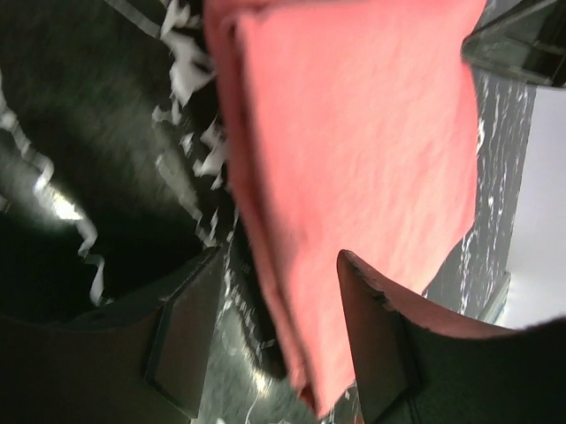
> which one closer to camera, the point at (300, 146) or the point at (341, 199)?
a) the point at (300, 146) b) the point at (341, 199)
a)
> Does the point at (416, 135) sit beyond the 100 mm mark from the camera?
a) Yes b) No
a)
> Give the 3D distance separating the point at (300, 146) and the point at (416, 135).
a) 42 mm b) 70 mm c) 116 mm
c)
> I need to know if the point at (142, 176) is closer than 300 mm to the camera.
a) No b) Yes
b)
> How far off is the point at (100, 208) from whoever took this picture?
a) 39 mm b) 23 mm c) 67 mm d) 114 mm
d)
> Depth of the point at (72, 70) from the viewer?
a) 160 mm b) 253 mm c) 100 mm d) 402 mm
c)
> Guess how far the point at (153, 76) is from the lens.
a) 450 mm b) 287 mm c) 117 mm d) 184 mm
c)
> Measure the straight-line distance from the point at (72, 70) to the point at (341, 199).
a) 31 mm b) 59 mm c) 113 mm
c)
